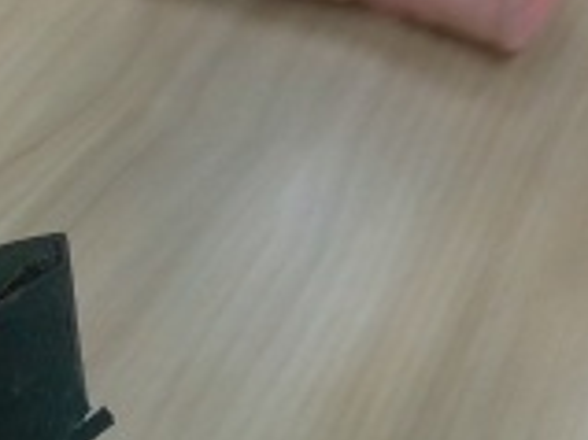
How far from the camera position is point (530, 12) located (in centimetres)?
29.1

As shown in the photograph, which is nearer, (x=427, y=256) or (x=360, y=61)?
(x=427, y=256)

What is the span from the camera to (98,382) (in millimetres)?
245

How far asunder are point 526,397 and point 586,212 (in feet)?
0.225

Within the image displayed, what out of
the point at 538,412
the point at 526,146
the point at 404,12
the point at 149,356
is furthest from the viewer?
the point at 404,12

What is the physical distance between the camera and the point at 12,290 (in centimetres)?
8.1

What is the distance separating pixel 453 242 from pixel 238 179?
7.6 centimetres

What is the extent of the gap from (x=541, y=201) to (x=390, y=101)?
2.61 inches

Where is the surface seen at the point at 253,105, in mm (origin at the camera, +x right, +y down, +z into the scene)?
(-14, -41, 295)

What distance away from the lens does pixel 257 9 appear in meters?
0.320

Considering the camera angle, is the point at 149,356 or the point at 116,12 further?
the point at 116,12

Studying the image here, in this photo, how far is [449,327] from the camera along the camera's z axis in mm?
243

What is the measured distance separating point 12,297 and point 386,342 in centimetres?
17.3

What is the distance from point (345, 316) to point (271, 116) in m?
0.083

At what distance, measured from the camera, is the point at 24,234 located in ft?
0.904

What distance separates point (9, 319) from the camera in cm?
8.0

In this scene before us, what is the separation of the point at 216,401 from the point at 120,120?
4.47 inches

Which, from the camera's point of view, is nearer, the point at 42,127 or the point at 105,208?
the point at 105,208

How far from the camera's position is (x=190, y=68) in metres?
0.307

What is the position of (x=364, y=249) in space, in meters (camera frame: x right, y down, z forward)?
(0.023, 0.010, 0.260)

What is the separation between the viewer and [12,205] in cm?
28.3

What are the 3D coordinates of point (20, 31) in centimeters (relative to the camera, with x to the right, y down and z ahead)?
(-10.4, -7.3, 32.5)

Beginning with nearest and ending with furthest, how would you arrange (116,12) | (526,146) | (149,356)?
(149,356) < (526,146) < (116,12)
